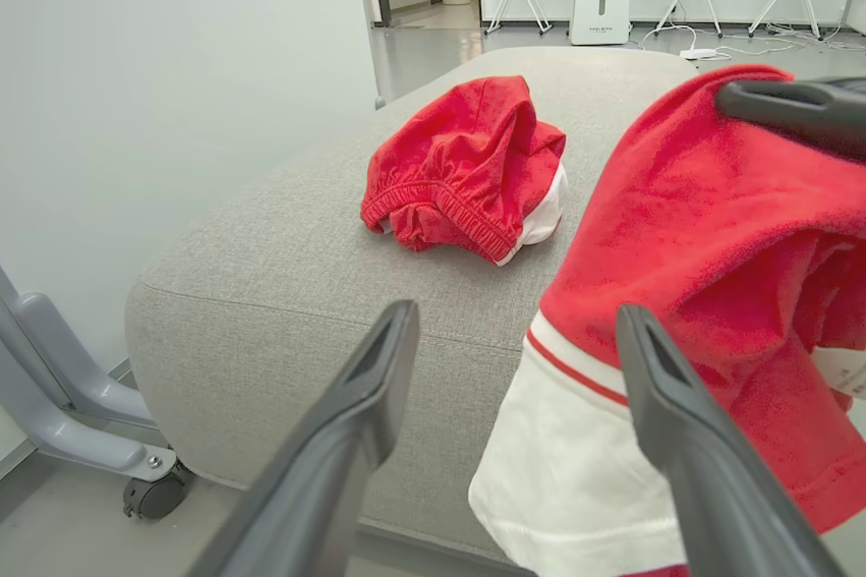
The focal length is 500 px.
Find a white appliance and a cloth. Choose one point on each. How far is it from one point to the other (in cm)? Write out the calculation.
White appliance: at (603, 3), depth ≈ 300.2 cm
Cloth: at (463, 173), depth ≈ 34.5 cm
Offset in the image plane ≈ 179.3 cm
Depth offset = 300.2 − 34.5 = 265.7 cm
Distance = √(offset in the image plane² + depth offset²) = √(179.3² + 265.7²) = 320.5 cm
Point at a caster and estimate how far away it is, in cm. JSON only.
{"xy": [151, 497], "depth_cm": 57.0}
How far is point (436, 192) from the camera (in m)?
0.359
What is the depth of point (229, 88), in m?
0.842
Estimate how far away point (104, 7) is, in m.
0.624
